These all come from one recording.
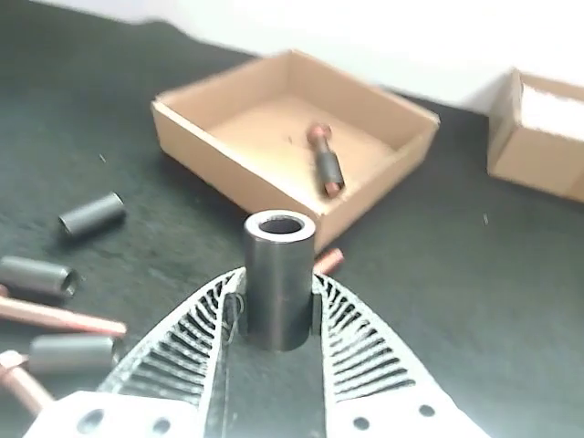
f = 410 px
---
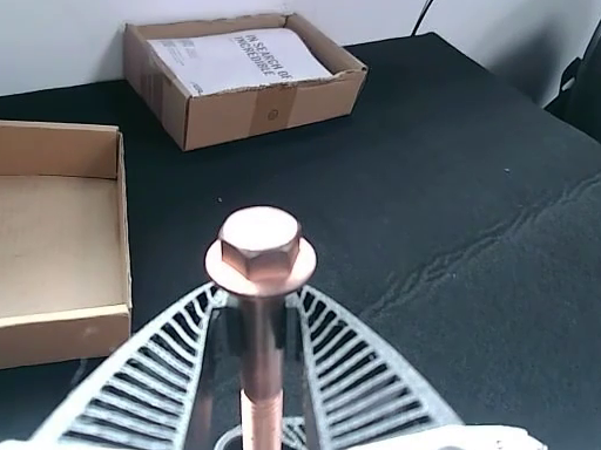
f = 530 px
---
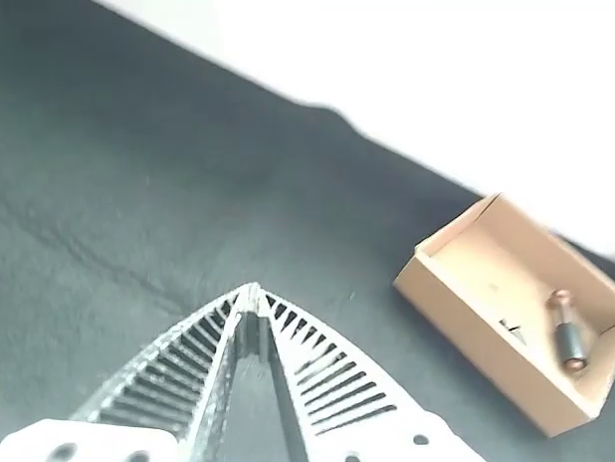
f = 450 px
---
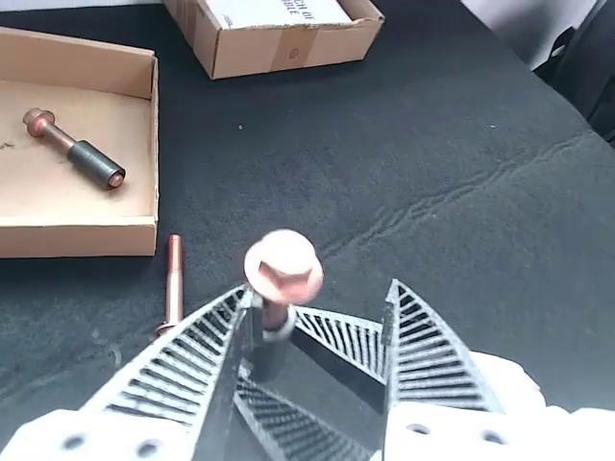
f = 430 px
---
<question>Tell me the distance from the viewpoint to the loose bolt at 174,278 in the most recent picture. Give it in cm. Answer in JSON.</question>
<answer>{"answer_cm": 30.3}</answer>
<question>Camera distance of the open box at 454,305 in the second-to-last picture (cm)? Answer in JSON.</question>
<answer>{"answer_cm": 34.0}</answer>
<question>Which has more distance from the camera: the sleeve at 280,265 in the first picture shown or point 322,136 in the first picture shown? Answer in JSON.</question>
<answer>{"answer": "point 322,136 in the first picture shown"}</answer>
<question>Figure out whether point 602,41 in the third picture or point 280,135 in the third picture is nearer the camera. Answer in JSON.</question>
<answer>{"answer": "point 602,41 in the third picture"}</answer>
